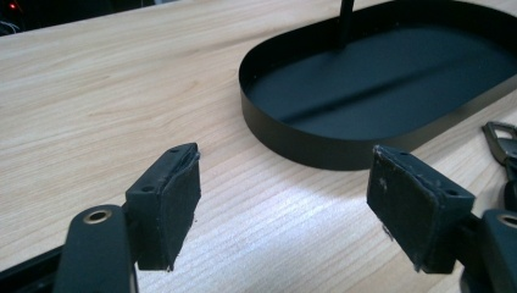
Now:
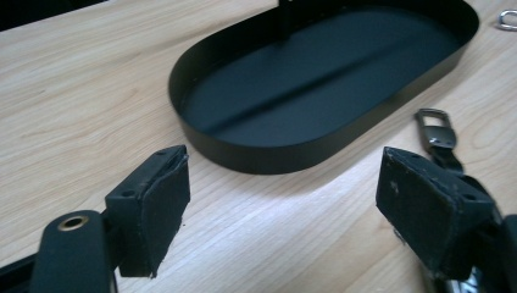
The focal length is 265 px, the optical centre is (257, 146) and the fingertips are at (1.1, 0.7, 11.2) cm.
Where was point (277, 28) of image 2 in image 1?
[335, 37]
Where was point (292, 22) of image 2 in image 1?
[349, 32]
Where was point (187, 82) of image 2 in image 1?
[248, 78]
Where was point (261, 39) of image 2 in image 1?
[318, 46]
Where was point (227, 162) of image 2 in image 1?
[291, 155]
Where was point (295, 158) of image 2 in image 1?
[363, 155]
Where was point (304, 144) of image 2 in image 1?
[368, 142]
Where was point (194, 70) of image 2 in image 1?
[255, 68]
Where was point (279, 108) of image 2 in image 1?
[341, 109]
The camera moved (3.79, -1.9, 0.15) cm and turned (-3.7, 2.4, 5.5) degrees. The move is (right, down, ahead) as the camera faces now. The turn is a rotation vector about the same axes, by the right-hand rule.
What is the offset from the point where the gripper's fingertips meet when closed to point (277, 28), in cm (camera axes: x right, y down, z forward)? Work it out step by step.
Same point in image 1: (335, 37)
Lens distortion: small
Corrected for the turn = (335, 37) rotated by (3.7, -2.4, -5.5) degrees = (313, 11)
Shift in x = 313 − 277 = 36 px
Pixels from centre = 313 − 257 = 56 px
Depth = (focal length × move right − pixels from centre × move ahead) ÷ shift = (265 × 3.79 − 56 × 0.15) ÷ 36 = (1004.35 − 8.4) ÷ 36 = 995.95 ÷ 36 = 27.7 cm
Right of the camera = (x − centre x) × depth ÷ focal length = (277 − 257) × 27.7 ÷ 265 = 2.1 cm
Down from the camera = (y − centre y) × depth ÷ focal length = (28 − 146) × 27.7 ÷ 265 = -12.3 cm
From the fingertips = (right, down, depth) − fingertips = (2.1, -12.3, 27.7) − (1.1, 0.7, 11.2) = (1.0, -13.0, 16.5) cm
Between the fingers? no
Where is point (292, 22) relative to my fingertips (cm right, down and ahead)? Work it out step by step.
Same point in image 1: (349, 32)
Lens distortion: small
Corrected for the turn = (349, 32) rotated by (3.7, -2.4, -5.5) degrees = (327, 5)
Shift in x = 327 − 292 = 35 px
Pixels from centre = 327 − 257 = 70 px
Depth = (focal length × move right − pixels from centre × move ahead) ÷ shift = (265 × 3.79 − 70 × 0.15) ÷ 35 = (1004.35 − 10.5) ÷ 35 = 993.85 ÷ 35 = 28.4 cm
Right of the camera = (x − centre x) × depth ÷ focal length = (292 − 257) × 28.4 ÷ 265 = 3.8 cm
Down from the camera = (y − centre y) × depth ÷ focal length = (22 − 146) × 28.4 ÷ 265 = -13.3 cm
From the fingertips = (right, down, depth) − fingertips = (3.8, -13.3, 28.4) − (1.1, 0.7, 11.2) = (2.7, -14.0, 17.2) cm
Between the fingers? no
